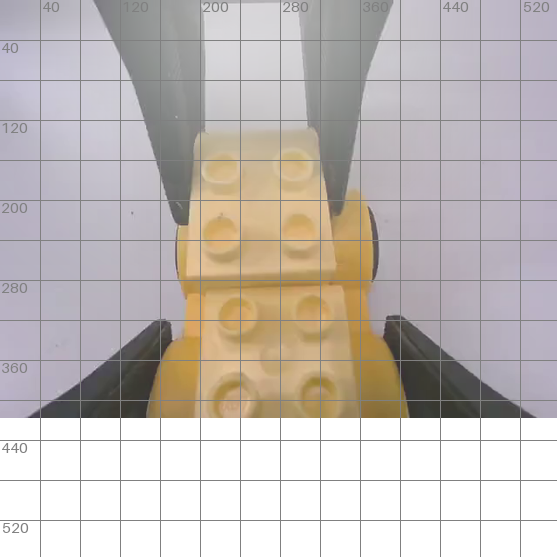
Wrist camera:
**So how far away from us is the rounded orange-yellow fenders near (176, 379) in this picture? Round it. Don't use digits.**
seven centimetres

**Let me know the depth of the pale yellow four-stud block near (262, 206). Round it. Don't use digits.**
eight centimetres

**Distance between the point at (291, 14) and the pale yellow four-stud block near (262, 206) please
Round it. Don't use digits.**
twenty centimetres

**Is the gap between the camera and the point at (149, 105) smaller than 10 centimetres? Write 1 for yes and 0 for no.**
1

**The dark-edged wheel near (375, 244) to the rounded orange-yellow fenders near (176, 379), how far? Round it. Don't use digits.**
six centimetres

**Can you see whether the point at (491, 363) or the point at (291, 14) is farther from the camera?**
the point at (291, 14)

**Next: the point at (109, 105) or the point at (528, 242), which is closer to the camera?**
the point at (528, 242)

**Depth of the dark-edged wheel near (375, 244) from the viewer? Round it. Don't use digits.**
ten centimetres

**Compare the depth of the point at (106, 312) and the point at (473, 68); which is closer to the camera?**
the point at (106, 312)

